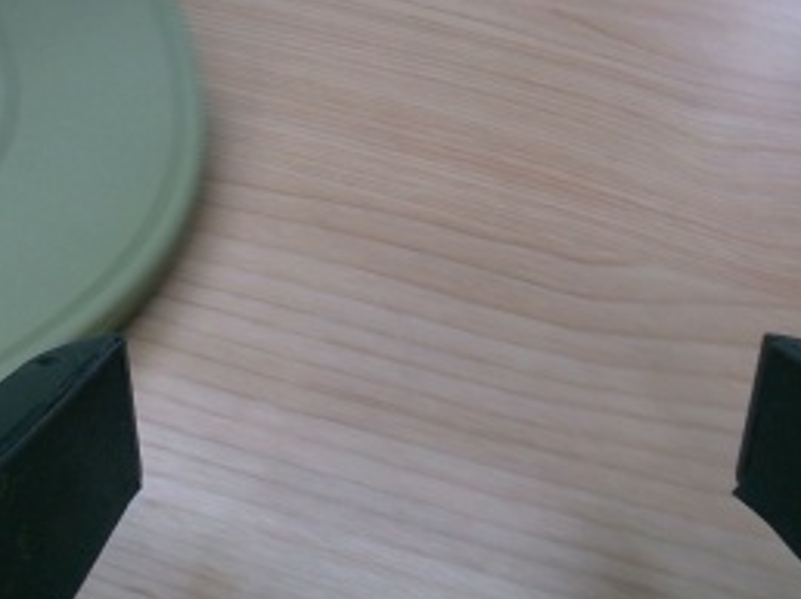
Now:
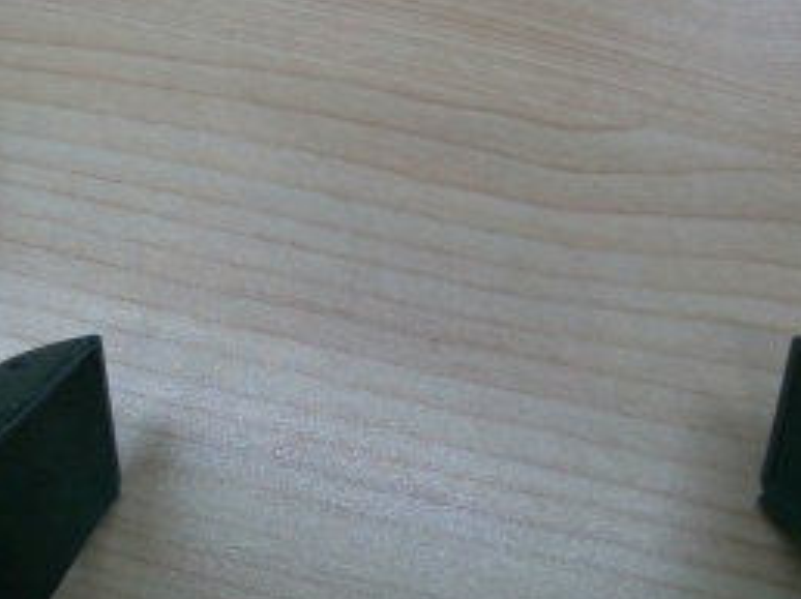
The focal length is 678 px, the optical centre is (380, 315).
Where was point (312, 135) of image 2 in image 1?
[372, 257]
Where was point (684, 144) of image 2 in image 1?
[679, 279]
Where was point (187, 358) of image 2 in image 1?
[270, 439]
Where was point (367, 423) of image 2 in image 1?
[419, 501]
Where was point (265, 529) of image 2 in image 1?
[334, 586]
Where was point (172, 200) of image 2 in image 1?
[257, 306]
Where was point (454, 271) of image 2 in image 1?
[490, 377]
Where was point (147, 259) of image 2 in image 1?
[236, 355]
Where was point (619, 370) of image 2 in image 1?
[626, 466]
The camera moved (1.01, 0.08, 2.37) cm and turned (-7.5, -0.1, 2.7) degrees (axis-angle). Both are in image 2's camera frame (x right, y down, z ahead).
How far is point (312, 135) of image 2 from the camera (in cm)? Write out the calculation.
Match in image 1: (372, 257)
Lens distortion: small
With the camera's turn undone = (372, 257) rotated by (7.5, 0.1, -2.7) degrees = (368, 167)
Parallax in x = 368 - 312 = 56 px
Pixels from centre = 368 - 380 = -12 px
Depth = (focal length × move right - pixels from centre × move ahead) / parallax = (678 × 1.01 - (-12) × 2.37) / 56 = (684.78 - (-28.44)) / 56 = 713.22 / 56 = 12.7 cm
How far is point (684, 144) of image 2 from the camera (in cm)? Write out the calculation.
Match in image 1: (679, 279)
Lens distortion: small
With the camera's turn undone = (679, 279) rotated by (7.5, 0.1, -2.7) degrees = (681, 174)
Parallax in y = 174 - 144 = 30 px
Pixels from centre = 174 - 315 = -141 px
Depth = (focal length × move down - pixels from centre × move ahead) / parallax = (678 × 0.08 - (-141) × 2.37) / 30 = (54.24 - (-334.17)) / 30 = 388.41 / 30 = 12.9 cm
